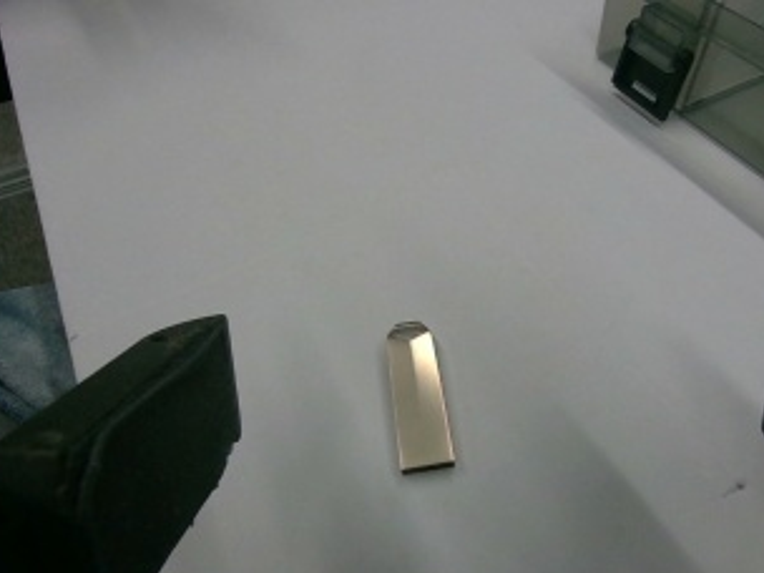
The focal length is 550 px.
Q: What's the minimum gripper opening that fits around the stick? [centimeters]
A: roughly 1.2 cm
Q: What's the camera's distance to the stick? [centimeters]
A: roughly 13.2 cm
